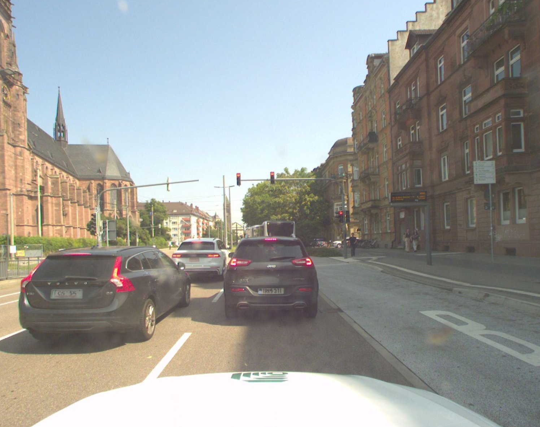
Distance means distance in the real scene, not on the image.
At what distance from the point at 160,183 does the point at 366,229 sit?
29.6 meters

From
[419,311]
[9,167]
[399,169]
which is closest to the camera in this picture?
[419,311]

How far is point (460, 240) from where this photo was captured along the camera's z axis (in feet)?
79.4

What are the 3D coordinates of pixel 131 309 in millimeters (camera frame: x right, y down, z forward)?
(-1973, 1337, 4769)

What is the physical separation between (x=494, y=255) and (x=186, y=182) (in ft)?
61.3

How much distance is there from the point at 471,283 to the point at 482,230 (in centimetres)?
1360

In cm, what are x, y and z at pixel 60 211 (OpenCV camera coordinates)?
(-4200, -30, 6822)

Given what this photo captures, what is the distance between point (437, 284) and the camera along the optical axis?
385 inches

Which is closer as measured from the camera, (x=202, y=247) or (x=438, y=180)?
(x=202, y=247)

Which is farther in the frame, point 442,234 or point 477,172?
point 442,234

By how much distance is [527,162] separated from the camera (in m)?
17.6

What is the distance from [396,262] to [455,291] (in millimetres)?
8621

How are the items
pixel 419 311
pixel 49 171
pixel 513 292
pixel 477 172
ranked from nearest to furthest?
pixel 419 311
pixel 513 292
pixel 477 172
pixel 49 171

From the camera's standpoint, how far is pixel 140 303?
491 cm

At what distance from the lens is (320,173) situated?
73672 millimetres

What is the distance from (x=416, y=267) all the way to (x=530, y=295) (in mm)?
7874

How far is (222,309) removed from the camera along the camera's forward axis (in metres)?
7.57

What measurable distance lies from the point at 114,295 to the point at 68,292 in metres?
0.68

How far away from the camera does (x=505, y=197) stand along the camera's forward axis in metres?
20.1

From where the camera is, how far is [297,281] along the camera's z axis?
6.27 m

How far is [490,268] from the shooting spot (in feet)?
44.2

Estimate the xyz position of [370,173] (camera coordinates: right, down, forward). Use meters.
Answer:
(11.98, -4.60, 43.23)

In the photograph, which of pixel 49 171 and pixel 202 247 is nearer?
pixel 202 247
